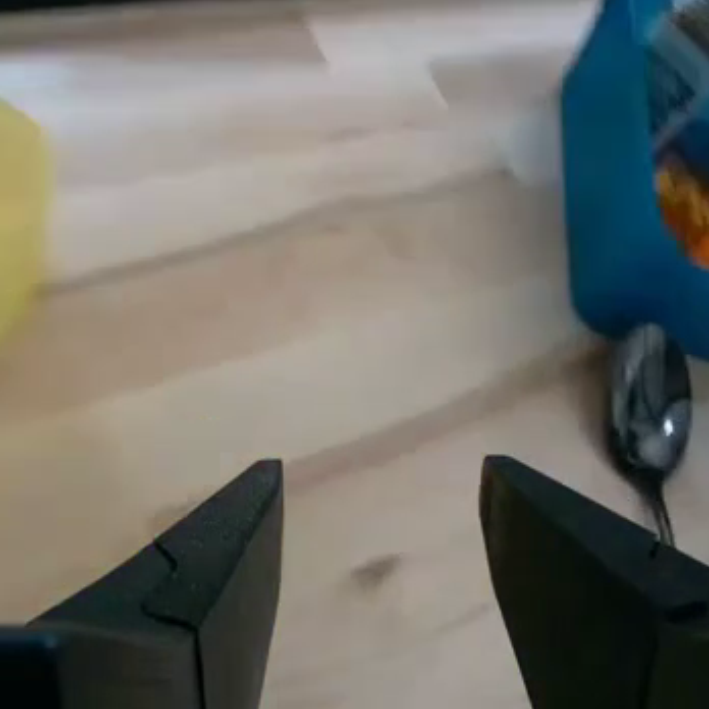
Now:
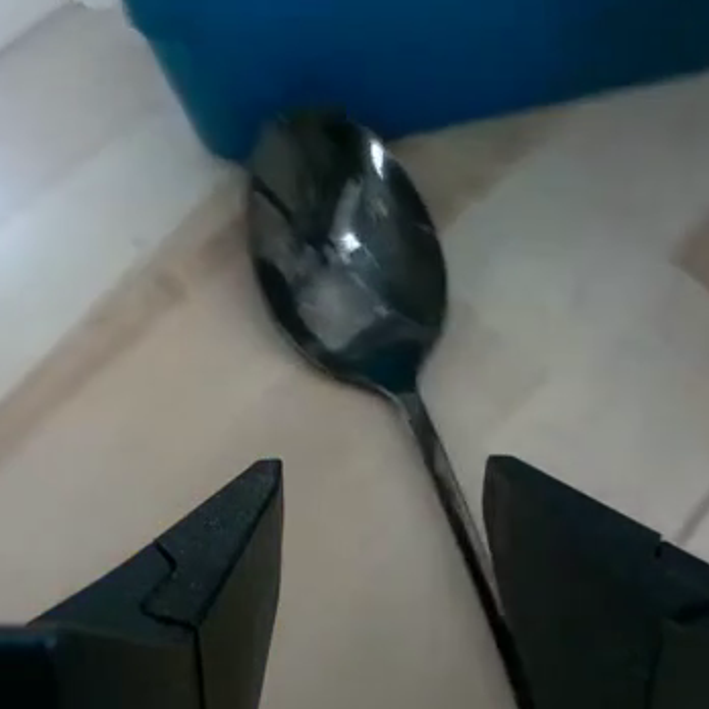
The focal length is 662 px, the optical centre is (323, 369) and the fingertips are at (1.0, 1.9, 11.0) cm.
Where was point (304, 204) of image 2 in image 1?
[657, 374]
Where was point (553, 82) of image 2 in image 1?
out of view
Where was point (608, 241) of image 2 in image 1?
out of view
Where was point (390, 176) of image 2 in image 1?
[686, 375]
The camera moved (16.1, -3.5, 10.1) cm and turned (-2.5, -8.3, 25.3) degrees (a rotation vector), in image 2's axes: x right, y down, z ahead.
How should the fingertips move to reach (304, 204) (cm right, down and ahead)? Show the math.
In image 1: (657, 374)
Lens distortion: small
With the camera's turn undone = (657, 374) rotated by (2.5, 8.3, -25.3) degrees = (747, 166)
Shift in x = 747 − 304 = 443 px
Pixels from centre = 747 − 323 = 424 px
Depth = (focal length × move right − pixels from centre × move ahead) ÷ shift = (662 × 16.1 − 424 × 10.1) ÷ 443 = (10658.2 − 4282.4) ÷ 443 = 6375.8 ÷ 443 = 14.4 cm
Right of the camera = (x − centre x) × depth ÷ focal length = (304 − 323) × 14.4 ÷ 662 = -0.4 cm
Down from the camera = (y − centre y) × depth ÷ focal length = (204 − 369) × 14.4 ÷ 662 = -3.6 cm
From the fingertips = (right, down, depth) − fingertips = (-0.4, -3.6, 14.4) − (1.0, 1.9, 11.0) = (-1.4, -5.5, 3.4) cm
Between the fingers? no
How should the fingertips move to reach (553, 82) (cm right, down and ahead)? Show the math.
In image 1: out of view, so can't triangulate
Estimated depth ≈ 17.2 cm
Right of the camera = (x − centre x) × depth ÷ focal length = (553 − 323) × 17.2 ÷ 662 = 6.0 cm
Down from the camera = (y − centre y) × depth ÷ focal length = (82 − 369) × 17.2 ÷ 662 = -7.5 cm
From the fingertips = (right, down, depth) − fingertips = (6.0, -7.5, 17.2) − (1.0, 1.9, 11.0) = (5.0, -9.4, 6.2) cm
Between the fingers? no
